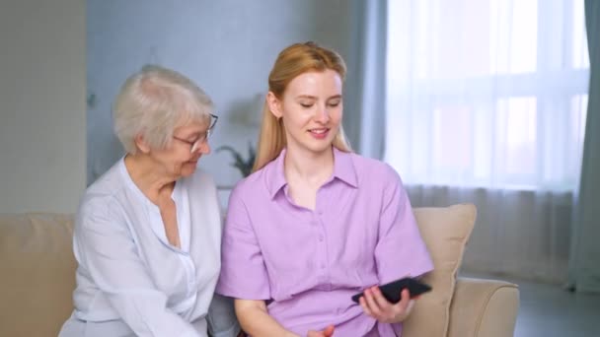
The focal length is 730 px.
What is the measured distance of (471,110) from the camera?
18.4 ft

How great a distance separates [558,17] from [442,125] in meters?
1.23

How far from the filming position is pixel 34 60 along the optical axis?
3.30 m

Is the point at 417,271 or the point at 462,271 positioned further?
the point at 462,271

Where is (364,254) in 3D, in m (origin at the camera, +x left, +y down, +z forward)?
(-0.16, 0.21, 1.76)

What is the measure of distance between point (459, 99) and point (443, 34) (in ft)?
1.77

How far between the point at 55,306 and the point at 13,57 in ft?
5.76

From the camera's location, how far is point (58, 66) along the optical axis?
11.1ft

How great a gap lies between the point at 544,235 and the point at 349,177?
3.87m

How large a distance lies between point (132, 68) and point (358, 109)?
200cm

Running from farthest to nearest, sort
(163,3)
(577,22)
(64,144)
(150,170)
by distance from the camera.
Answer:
1. (163,3)
2. (577,22)
3. (64,144)
4. (150,170)

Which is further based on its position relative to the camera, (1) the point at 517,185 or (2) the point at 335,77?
(1) the point at 517,185

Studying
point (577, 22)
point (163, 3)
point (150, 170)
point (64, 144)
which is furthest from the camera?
point (163, 3)

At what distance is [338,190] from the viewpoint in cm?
180

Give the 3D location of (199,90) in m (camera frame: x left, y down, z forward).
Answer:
(0.23, -0.18, 1.69)

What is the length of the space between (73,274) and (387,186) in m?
0.84

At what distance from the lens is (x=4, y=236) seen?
1.84 meters

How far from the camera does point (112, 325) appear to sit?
64.6 inches

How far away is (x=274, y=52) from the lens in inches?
263

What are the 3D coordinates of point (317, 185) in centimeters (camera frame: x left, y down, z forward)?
(-4, 4, 183)

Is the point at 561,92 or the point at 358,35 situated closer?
the point at 561,92

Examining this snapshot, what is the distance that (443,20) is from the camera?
5.80 m

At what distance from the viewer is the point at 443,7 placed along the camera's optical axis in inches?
228
